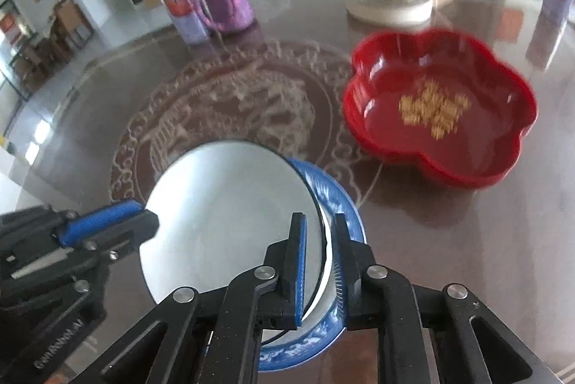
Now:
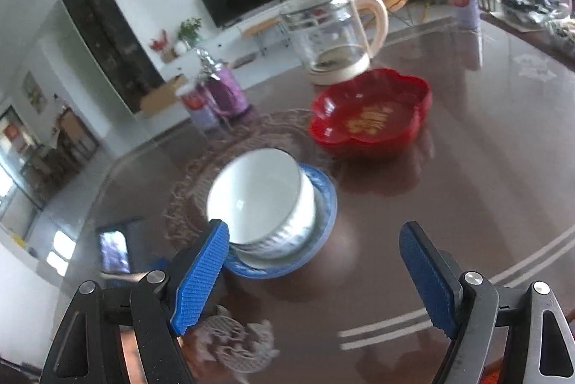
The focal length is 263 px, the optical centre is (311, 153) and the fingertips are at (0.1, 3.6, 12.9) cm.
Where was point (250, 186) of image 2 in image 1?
[218, 195]
